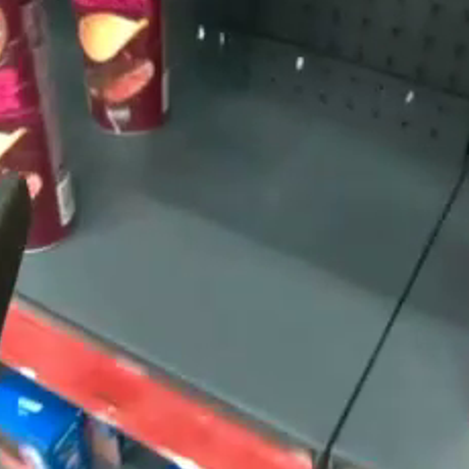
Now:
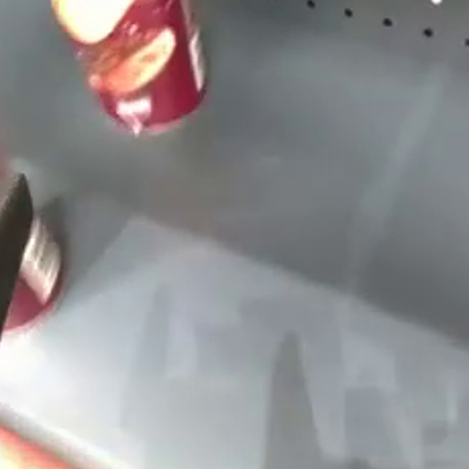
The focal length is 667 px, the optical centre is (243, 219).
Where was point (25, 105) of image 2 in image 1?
hidden
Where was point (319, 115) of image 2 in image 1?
[244, 140]
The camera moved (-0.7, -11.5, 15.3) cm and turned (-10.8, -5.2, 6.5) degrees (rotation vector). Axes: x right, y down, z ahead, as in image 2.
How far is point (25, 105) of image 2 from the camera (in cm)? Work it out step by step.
In image 1: hidden, so can't triangulate
Depth by eye ≈ 42.9 cm
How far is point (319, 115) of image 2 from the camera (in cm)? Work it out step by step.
In image 1: (244, 140)
Lens distortion: small
With the camera's turn undone = (244, 140) rotated by (10.8, 5.2, -6.5) degrees = (289, 5)
Shift in y = 5 − 115 = -110 px
Pixels from centre = 5 − 219 = -214 px
Depth = (focal length × move down − pixels from centre × move ahead) ÷ shift = (667 × (-11.5) − (-214) × 15.3) ÷ (-110) = (-7670.5 − (-3274.2)) ÷ (-110) = -4396.3 ÷ (-110) = 40.0 cm
